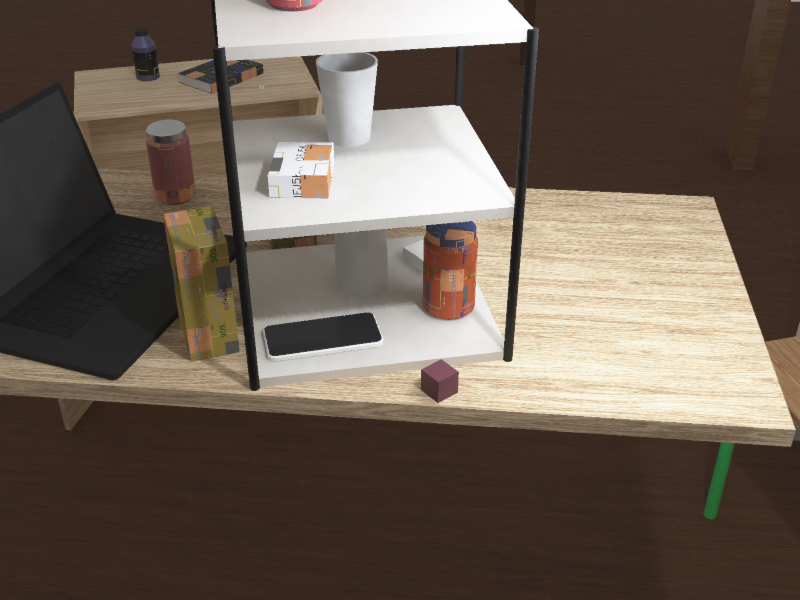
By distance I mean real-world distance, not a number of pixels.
The straight-line distance between point <174, 221> and point <739, 364> is 0.73 meters.
The laptop seen at <74, 251> is at a depth of 1.44 meters.
In this image, the jar seen at <170, 162> is behind the mug seen at <361, 262> by roughly 0.23 meters.
Given point <154, 250> and point <469, 254>, the farther one from the lens is point <154, 250>.
How much farther point <376, 461> is than the box seen at <301, 170> from the camera: 1.23 meters.
When point <174, 221> and point <283, 251> are compared by camera distance, the farther is point <283, 251>.
The camera sees point <281, 105> at a depth of 2.73 meters.
